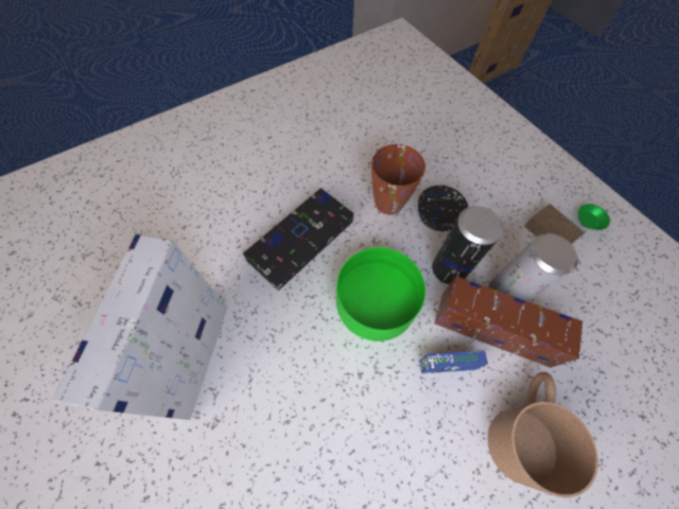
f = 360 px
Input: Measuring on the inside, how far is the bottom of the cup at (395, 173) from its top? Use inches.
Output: Approximately 3.7 inches.
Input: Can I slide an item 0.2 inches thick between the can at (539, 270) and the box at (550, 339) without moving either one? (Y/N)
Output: Y.
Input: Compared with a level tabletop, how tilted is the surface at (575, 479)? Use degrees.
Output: Approximately 88 degrees.
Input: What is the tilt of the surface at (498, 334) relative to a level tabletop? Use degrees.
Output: Approximately 89 degrees.
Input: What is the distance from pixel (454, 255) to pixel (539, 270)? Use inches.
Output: Approximately 3.8 inches.
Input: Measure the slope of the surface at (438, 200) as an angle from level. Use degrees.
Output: Approximately 0 degrees.
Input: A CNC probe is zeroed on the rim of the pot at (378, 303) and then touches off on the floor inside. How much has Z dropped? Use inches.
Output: Approximately 1.9 inches.
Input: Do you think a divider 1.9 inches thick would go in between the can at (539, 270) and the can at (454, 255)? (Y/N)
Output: N.
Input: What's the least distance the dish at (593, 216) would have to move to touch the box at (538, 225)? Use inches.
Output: Approximately 1.0 inches.
